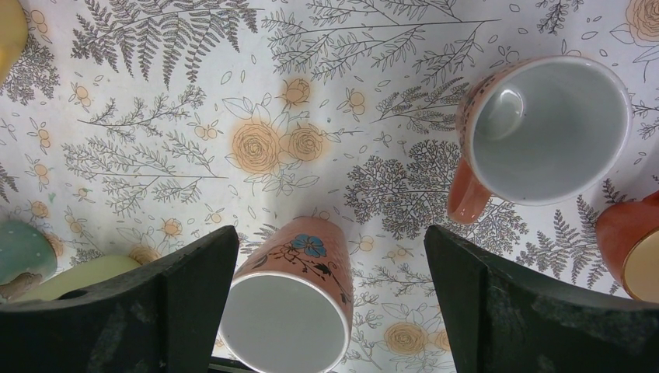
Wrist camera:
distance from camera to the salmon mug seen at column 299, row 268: 0.187 m.
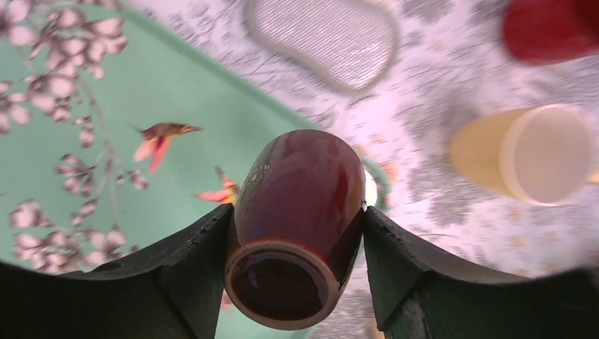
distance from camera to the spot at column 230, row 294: 0.117 m.
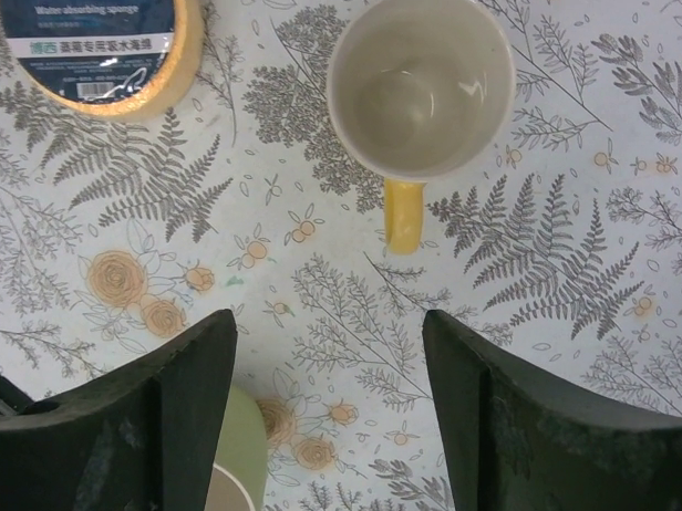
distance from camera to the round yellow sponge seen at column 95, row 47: 0.256 m.
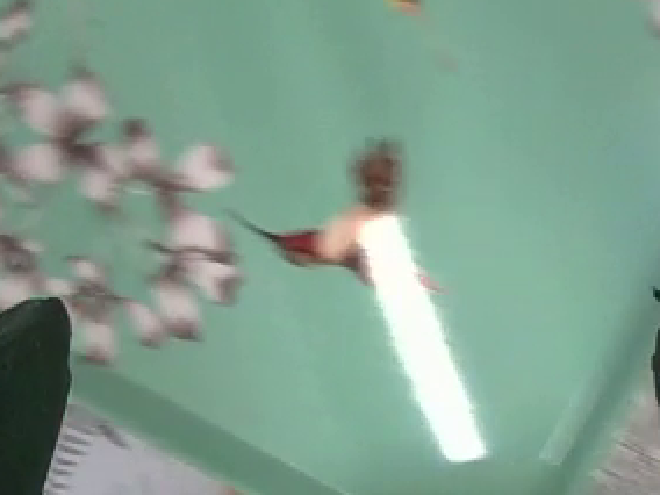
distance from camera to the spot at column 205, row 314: 0.382 m.
